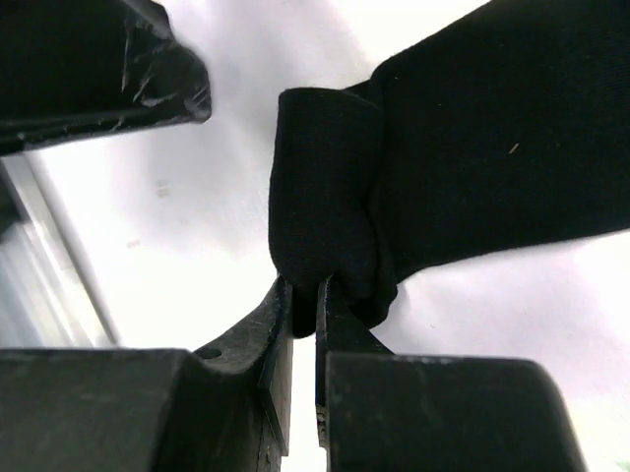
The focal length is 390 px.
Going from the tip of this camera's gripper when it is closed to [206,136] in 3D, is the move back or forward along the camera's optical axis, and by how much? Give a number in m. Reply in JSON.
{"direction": "forward", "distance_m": 0.032}

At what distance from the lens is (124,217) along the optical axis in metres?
0.214

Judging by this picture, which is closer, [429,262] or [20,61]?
[20,61]

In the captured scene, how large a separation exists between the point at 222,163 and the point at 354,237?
0.081 metres

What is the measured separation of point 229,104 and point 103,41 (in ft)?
0.344

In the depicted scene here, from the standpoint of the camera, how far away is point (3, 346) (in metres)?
0.285

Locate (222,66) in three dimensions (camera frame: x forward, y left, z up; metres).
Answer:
(0.170, 0.044, 0.074)

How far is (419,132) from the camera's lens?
136mm

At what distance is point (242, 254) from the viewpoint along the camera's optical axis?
184 millimetres

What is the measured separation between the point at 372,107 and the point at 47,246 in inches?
9.01

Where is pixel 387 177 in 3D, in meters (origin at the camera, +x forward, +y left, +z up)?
(0.141, -0.023, 0.021)

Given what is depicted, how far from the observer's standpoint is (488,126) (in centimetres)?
12.6

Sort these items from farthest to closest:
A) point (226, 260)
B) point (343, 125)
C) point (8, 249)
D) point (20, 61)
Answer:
point (8, 249) → point (226, 260) → point (343, 125) → point (20, 61)

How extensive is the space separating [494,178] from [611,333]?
0.210 ft

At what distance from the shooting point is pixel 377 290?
0.471ft

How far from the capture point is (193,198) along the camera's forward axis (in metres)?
0.191

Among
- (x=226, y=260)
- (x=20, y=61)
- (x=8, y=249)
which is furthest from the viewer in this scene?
(x=8, y=249)

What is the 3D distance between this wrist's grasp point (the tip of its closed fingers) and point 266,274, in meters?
0.037

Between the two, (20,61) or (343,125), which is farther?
(343,125)

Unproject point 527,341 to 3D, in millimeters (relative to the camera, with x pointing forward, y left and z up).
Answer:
(137, -73, -39)

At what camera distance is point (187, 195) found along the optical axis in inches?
7.56

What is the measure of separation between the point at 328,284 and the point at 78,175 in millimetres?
181

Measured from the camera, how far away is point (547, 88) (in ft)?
0.387

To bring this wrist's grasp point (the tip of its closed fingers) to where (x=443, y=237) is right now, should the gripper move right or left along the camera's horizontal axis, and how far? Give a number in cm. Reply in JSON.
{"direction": "right", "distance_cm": 4.8}

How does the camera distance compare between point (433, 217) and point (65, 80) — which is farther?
point (433, 217)

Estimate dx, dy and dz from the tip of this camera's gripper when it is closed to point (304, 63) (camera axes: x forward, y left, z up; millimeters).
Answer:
(4, 2, 86)
